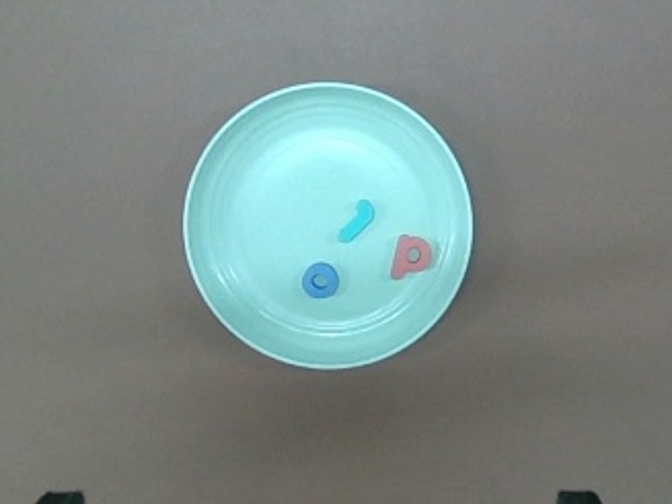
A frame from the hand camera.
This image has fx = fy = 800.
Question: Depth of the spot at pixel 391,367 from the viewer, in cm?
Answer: That's 58.5 cm.

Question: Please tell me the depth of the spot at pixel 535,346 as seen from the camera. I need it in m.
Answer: 0.578 m or so.

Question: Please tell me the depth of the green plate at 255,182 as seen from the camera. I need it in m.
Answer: About 0.564 m from the camera.

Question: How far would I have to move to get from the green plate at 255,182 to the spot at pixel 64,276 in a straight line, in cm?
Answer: About 15.5 cm.

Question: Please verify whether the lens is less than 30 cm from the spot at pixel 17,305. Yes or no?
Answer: no

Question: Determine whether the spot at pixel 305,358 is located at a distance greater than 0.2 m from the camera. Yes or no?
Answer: yes

